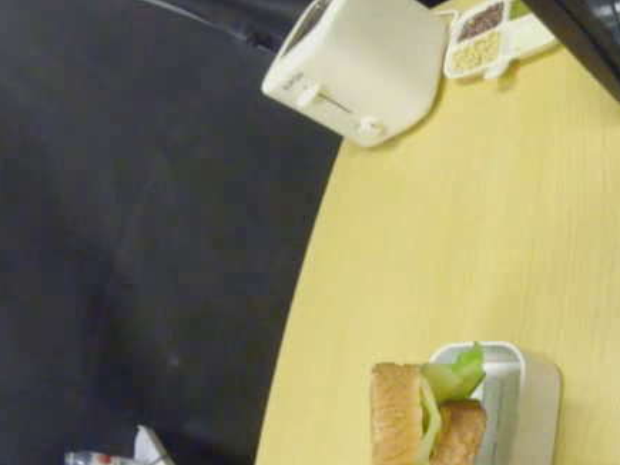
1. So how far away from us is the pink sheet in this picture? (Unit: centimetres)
Not in the image
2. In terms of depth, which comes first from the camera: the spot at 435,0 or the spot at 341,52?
spot at 341,52
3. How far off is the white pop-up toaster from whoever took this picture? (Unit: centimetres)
45.1
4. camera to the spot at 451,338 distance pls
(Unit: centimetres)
35.2
